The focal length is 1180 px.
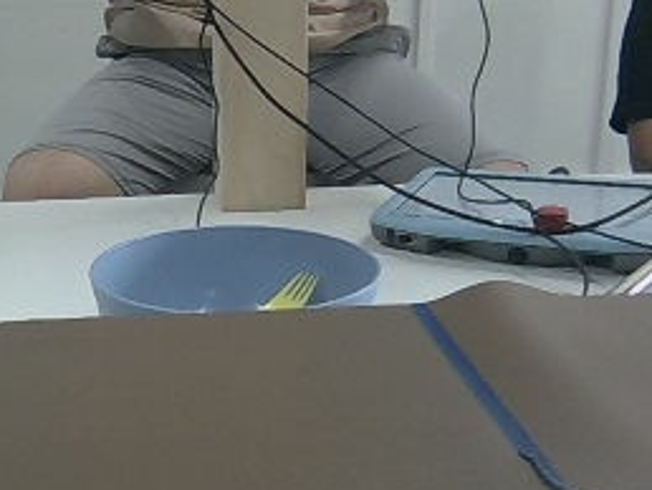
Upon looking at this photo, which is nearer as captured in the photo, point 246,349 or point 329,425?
point 329,425

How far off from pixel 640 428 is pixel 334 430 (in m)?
0.14

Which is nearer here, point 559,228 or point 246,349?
point 246,349

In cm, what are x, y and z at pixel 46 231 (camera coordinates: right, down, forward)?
(-29.1, -1.5, 120.5)

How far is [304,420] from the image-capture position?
21.85 inches

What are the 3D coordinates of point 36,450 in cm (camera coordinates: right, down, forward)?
(-13.0, 9.3, 51.7)

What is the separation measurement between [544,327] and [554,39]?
2.09 meters

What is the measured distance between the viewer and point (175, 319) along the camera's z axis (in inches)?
26.69

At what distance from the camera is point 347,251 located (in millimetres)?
846

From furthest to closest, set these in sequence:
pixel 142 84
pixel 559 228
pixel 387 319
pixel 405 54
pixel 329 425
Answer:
pixel 405 54, pixel 142 84, pixel 559 228, pixel 387 319, pixel 329 425

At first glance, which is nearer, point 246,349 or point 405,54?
point 246,349

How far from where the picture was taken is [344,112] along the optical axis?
1.57 m

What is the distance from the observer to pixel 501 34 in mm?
2640

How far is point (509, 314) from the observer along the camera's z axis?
684mm

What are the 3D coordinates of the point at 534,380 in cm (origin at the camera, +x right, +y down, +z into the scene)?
(10.2, 6.7, 60.6)

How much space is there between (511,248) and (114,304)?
1.579 feet

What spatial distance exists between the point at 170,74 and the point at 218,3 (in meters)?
0.37

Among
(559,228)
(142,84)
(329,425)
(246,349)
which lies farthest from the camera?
(142,84)

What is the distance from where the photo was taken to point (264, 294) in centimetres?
86.5

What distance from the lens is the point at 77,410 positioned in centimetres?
55.9

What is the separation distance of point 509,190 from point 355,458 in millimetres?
765

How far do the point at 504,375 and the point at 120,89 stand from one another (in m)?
1.02

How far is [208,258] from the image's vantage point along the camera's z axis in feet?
2.85
